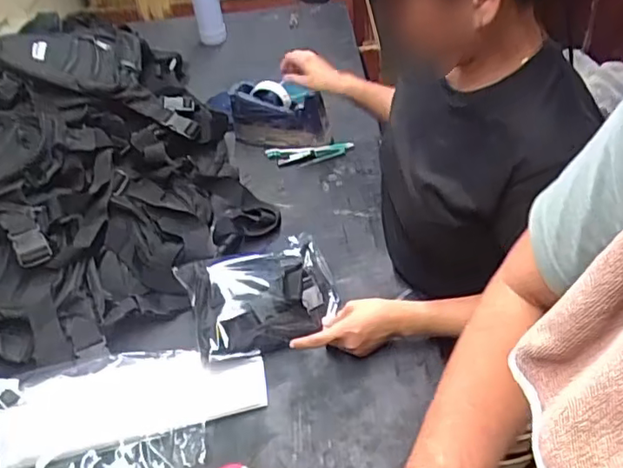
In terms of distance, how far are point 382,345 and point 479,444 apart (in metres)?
0.363

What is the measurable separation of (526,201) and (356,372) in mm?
320

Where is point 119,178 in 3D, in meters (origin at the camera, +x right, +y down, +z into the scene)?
(-0.335, -0.096, 0.997)

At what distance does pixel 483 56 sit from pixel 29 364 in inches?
27.77

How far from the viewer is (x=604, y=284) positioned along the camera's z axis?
236 millimetres

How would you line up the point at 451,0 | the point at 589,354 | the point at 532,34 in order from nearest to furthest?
the point at 589,354 → the point at 451,0 → the point at 532,34

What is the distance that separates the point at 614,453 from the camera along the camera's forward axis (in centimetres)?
22.7

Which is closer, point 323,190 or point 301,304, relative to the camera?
point 301,304

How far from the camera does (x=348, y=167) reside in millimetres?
1106

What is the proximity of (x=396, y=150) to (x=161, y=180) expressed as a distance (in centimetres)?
45.8

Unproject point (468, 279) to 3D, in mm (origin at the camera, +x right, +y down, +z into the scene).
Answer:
(237, 69, 850)

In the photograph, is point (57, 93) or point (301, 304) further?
point (57, 93)

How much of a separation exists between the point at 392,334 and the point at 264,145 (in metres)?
0.552

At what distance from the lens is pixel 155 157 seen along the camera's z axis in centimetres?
101.9

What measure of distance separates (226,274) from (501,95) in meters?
0.450

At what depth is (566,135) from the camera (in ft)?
1.926

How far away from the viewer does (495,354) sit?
0.427 meters

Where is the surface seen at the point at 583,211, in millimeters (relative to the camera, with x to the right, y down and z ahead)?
(168, -14, 348)

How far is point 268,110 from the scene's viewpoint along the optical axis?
3.790ft

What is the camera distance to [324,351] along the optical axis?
2.572ft

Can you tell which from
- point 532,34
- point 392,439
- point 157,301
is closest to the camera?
point 532,34

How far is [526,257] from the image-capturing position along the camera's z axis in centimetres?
42.9

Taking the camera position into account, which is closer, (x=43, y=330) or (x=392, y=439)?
(x=392, y=439)
